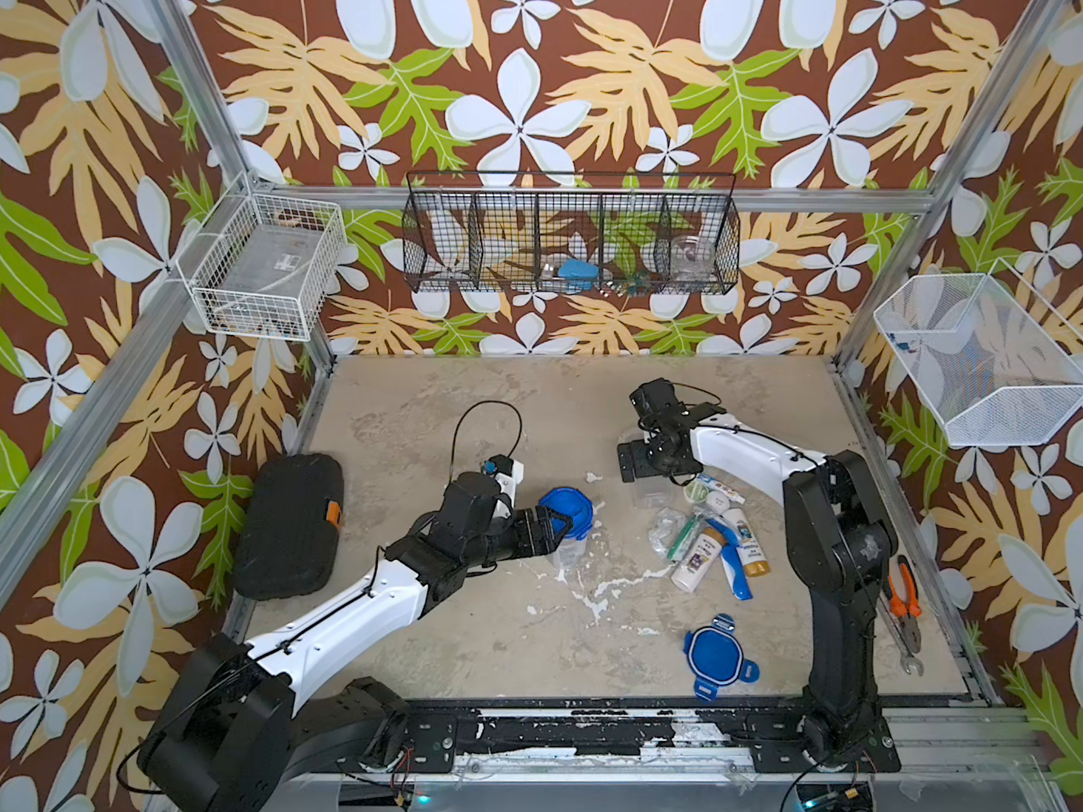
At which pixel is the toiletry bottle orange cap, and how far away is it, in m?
(735, 521), 0.952 m
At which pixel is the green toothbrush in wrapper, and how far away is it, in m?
(691, 522), 0.946 m
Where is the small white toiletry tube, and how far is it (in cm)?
(697, 561), 90.5 cm
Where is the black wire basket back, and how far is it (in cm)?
(538, 234), 98.8 cm
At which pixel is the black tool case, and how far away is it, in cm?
(292, 522), 90.1 cm
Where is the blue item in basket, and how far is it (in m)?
(578, 273), 0.960 m
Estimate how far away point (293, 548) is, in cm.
87.5
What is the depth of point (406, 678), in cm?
81.6
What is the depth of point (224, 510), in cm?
90.3
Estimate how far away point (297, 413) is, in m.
1.167
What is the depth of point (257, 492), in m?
0.955
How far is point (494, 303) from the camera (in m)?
1.162
